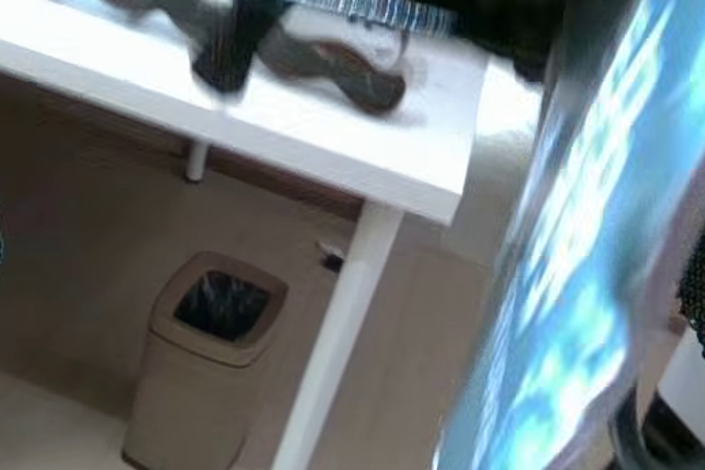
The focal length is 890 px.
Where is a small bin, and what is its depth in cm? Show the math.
Location: (221, 300)
Edge pixels: (144, 355), (259, 387)
Size in the image = √((259 - 144)² + (387 - 355)²) = 119 px
Actual size ≈ 16.7 cm
Depth = focal length × actual size / size in the image = 890 × 16.7 / 119 = 124.9 cm
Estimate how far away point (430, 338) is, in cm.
183.8
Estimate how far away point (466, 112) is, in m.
0.930
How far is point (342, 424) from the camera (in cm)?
155.9
